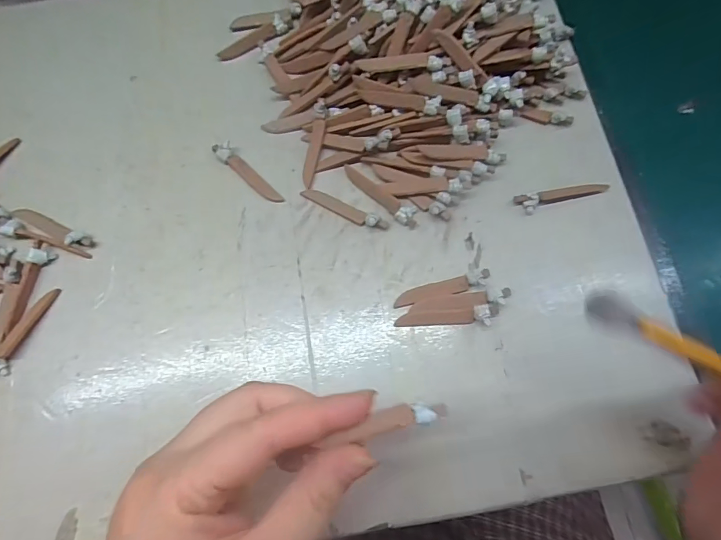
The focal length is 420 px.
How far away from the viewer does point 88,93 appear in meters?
0.294

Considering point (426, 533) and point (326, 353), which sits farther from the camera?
point (426, 533)

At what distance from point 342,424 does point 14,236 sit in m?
0.240

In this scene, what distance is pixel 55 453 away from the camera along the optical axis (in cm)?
22.8

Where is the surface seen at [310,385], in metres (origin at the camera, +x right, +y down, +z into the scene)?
(-0.028, 0.065, 0.237)

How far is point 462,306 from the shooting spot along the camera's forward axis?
24.5 centimetres

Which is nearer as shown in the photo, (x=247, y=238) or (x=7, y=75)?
(x=247, y=238)

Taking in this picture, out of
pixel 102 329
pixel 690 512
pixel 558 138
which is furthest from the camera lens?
pixel 558 138

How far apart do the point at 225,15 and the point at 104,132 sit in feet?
0.404

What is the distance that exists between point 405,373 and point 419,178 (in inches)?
4.74

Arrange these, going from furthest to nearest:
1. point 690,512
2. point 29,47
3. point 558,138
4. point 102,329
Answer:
1. point 29,47
2. point 558,138
3. point 102,329
4. point 690,512

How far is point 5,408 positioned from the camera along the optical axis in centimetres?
23.4

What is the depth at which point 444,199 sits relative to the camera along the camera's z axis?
259 mm

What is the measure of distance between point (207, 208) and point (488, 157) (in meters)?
0.183

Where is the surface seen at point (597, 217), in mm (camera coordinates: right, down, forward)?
(150, -33, 263)

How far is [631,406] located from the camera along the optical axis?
0.733ft

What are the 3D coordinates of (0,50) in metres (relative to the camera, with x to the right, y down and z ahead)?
(-0.263, -0.160, 0.305)

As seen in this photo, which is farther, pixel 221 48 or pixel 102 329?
pixel 221 48

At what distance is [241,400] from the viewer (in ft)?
0.553

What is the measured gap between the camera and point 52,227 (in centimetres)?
26.2

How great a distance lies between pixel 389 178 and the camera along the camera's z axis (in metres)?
0.268

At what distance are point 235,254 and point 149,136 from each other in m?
0.106

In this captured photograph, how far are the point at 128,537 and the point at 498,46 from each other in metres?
0.310
